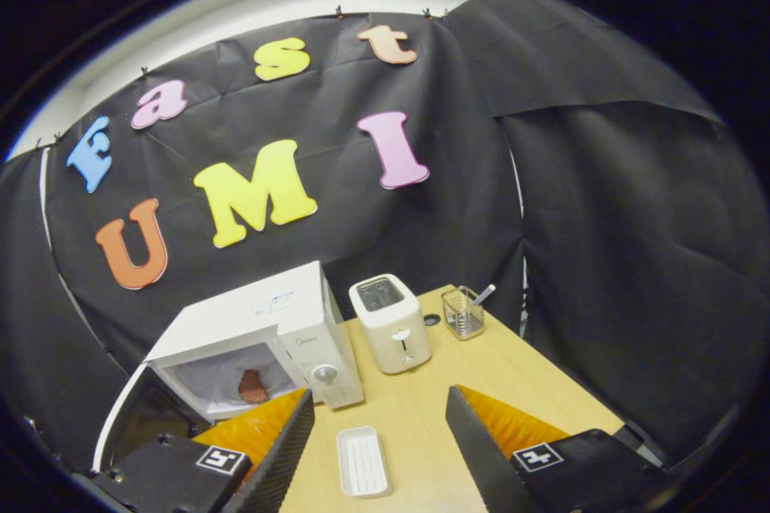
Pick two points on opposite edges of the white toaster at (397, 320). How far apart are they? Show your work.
Real size ~ 11.6 cm
Edges: (365, 333), (420, 312)
Size in the image = sqrt((420 - 365)**2 + (333 - 312)**2) = 59 px
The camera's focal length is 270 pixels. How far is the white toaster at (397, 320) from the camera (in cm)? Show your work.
Depth = focal length * real size / size in the image = 270 * 11.6 / 59 = 53.1 cm
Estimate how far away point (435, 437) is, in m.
0.383
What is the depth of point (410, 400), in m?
0.480
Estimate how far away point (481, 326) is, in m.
0.586
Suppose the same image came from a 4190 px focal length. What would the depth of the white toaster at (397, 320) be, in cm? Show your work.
Depth = focal length * real size / size in the image = 4190 * 11.6 / 59 = 823.8 cm
